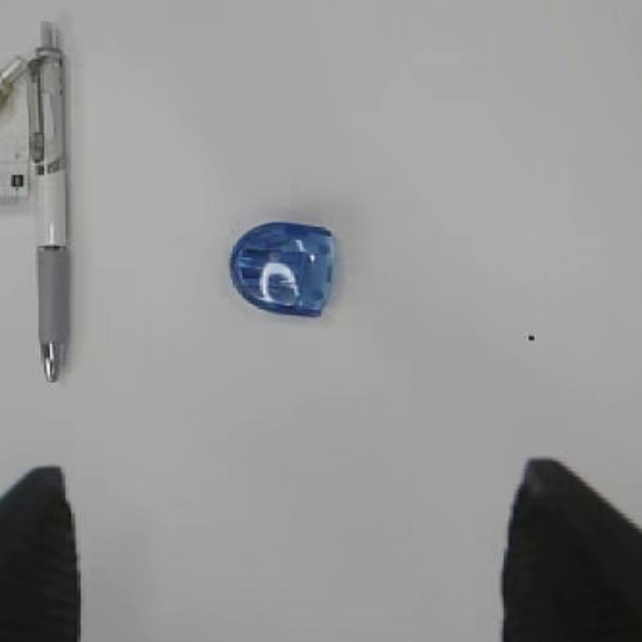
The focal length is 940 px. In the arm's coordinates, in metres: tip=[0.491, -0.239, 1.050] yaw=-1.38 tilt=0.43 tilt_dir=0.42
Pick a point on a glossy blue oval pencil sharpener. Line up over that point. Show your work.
Glossy blue oval pencil sharpener: pixel (279, 260)
Going straight down, the gripper lands at: (339, 346)
Gap right in the picture ≈ -0.023 m
Gap up in the picture ≈ 0.035 m
Picture right, in the arm's axes = (cos(yaw), sin(yaw)) = (cos(-1.38), sin(-1.38)) = (0.190, -0.982)
Picture up, in the arm's axes = (-sin(yaw), cos(yaw)) = (0.982, 0.190)
Move = gap right × picture right + gap up × picture up = -0.023 × (0.190, -0.982) + 0.035 × (0.982, 0.190) = (0.030, 0.029) m
Target = tip + move = (0.491, -0.239) + (0.030, 0.029) = (0.521, -0.210) m
Length of the move = √(0.030² + 0.029²) = 0.042 m
Already lined up (within 0.02 m)? 0.042 ≥ 0.02, so no
